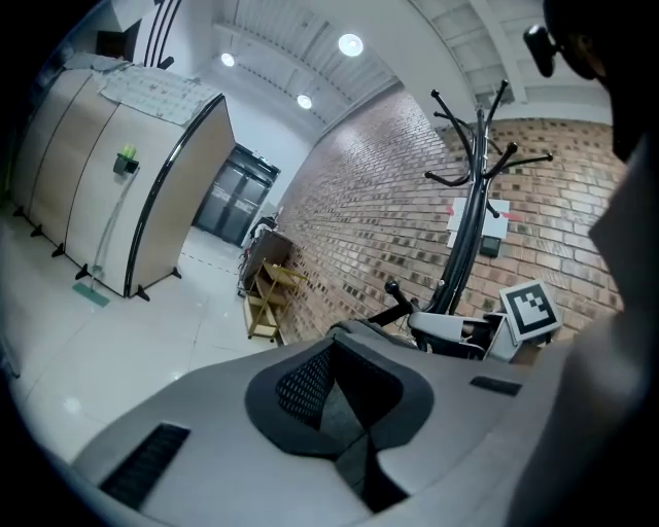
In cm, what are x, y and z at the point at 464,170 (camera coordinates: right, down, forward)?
(79.2, -54.2, 67.1)

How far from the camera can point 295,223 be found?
2553mm

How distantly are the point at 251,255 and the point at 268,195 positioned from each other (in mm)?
3318

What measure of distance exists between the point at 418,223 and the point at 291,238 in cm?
192.4

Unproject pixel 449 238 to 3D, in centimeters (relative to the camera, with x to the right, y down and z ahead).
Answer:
(58.4, -11.5, 65.7)

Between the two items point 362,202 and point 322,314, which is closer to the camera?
point 322,314

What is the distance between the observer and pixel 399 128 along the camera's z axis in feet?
4.402

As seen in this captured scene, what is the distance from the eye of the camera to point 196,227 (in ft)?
11.945

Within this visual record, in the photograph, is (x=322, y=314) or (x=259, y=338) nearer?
(x=322, y=314)

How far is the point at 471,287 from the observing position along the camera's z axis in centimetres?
51.4

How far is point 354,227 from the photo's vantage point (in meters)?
1.278

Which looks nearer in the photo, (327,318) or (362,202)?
(327,318)

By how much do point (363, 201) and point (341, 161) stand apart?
1.322 meters

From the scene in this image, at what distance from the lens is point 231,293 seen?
6.234 feet

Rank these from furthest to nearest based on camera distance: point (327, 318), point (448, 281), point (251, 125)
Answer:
point (251, 125), point (327, 318), point (448, 281)

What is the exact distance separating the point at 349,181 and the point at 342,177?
26.3 centimetres

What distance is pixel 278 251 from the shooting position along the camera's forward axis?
1.953 m

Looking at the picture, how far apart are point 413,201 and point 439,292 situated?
0.873m

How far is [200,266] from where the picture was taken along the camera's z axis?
2.020 m

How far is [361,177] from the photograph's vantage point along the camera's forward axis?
151.3 centimetres

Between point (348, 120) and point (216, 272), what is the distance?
447.5 cm

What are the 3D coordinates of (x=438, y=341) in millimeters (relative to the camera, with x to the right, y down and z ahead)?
(140, 105, 167)

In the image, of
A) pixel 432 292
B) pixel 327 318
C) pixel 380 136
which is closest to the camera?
pixel 432 292
